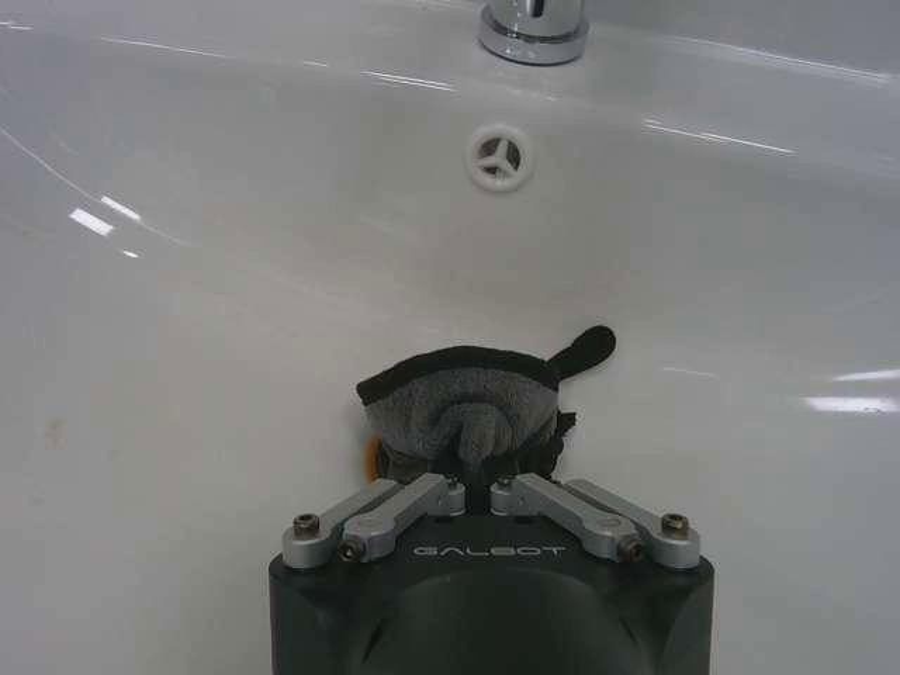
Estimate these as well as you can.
6cm of clearance, enough for the drain at (498, 155)? Answer yes or no.
yes
Quick one: depth of the chrome tap at (526, 31)? Give it in centimetres.
That's 23.3cm.
Need depth of the white washbasin at (245, 218) from the camera. Give it in centimetres.
26.4cm or so.
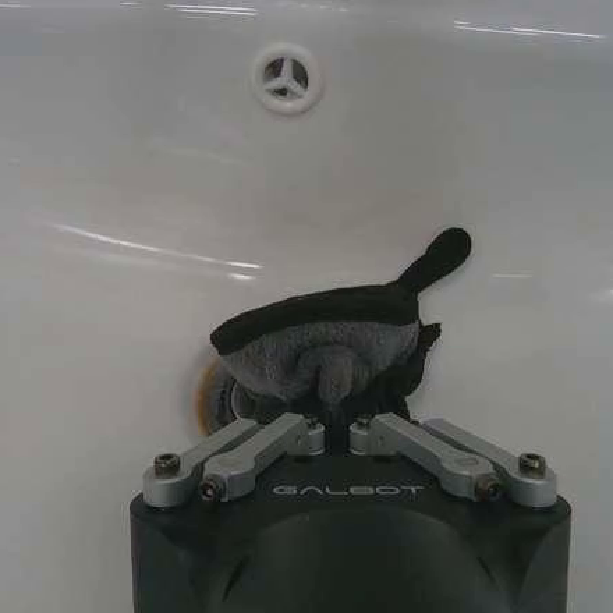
Quick one: depth of the drain at (286, 80)? Give it in centimetres.
That's 21.9cm.
Need depth of the white washbasin at (84, 188) from the camera. Give it in centimetres.
25.6cm or so.
